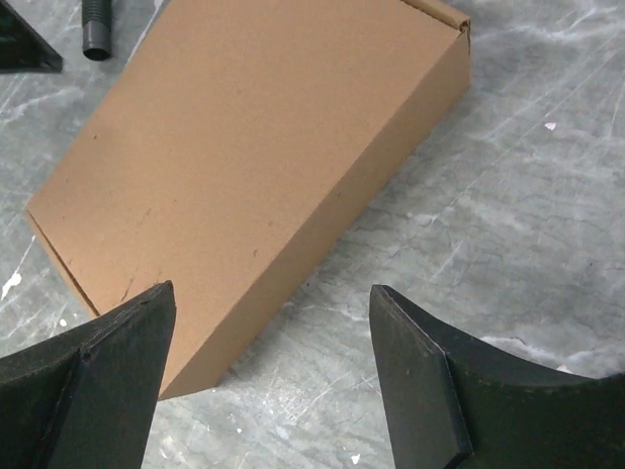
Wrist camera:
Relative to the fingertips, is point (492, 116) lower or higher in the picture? In the picture, point (492, 116) appears higher than the fingertips.
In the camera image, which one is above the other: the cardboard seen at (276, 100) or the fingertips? In the camera image, the cardboard seen at (276, 100) is above the fingertips.
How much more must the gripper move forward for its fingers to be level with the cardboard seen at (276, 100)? Roughly 13.7 cm ahead of the tips.
